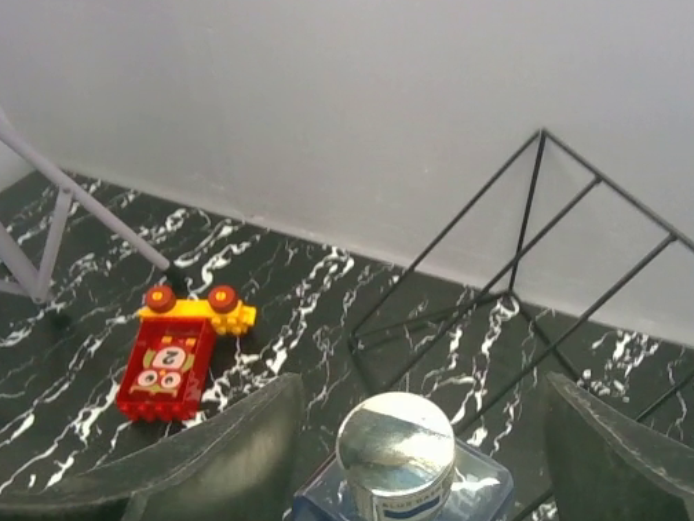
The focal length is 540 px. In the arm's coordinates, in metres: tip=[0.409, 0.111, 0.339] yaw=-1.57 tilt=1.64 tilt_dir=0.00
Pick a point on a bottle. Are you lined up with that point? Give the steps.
Bottle: at (400, 520)
Spot straight below the gripper: (421, 418)
Gap right in the image ≈ -0.006 m
Gap up in the image ≈ -0.022 m
Image right, in the arm's axes = (cos(yaw), sin(yaw)) = (cos(-1.57), sin(-1.57)) = (0.001, -1.000)
Image up, in the arm's axes = (-sin(yaw), cos(yaw)) = (1.000, 0.001)
Move = gap right * image right + gap up * image up = -0.006 * (0.001, -1.000) + (-0.022) * (1.000, 0.001) = (-0.022, 0.006) m
New position = tip + move = (0.409, 0.111) + (-0.022, 0.006) = (0.387, 0.117) m
Length of the move = sqrt((-0.022)^2 + 0.006^2) = 0.023 m
Lined up (within 0.02 m)? 0.023 >= 0.02, so no
